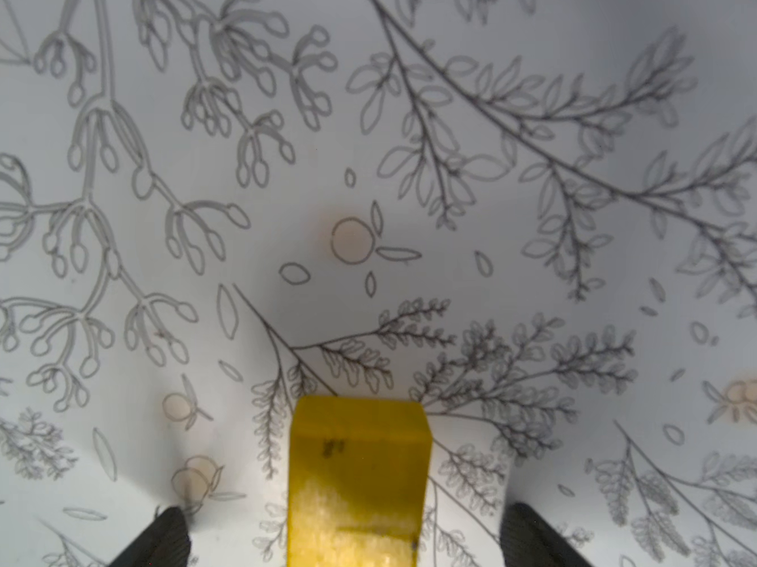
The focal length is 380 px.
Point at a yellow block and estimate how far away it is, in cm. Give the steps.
Pixel: (360, 443)
Edge pixels: (288, 521), (420, 527)
Apparent size = sqrt((420 - 288)^2 + (527 - 521)^2) = 132 px
True size ≈ 2.8 cm
Distance from the camera = focal length * true size / apparent size = 380 * 2.8 / 132 = 8.1 cm
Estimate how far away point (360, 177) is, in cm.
7.6
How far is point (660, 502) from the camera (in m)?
0.095
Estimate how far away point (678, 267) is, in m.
0.080
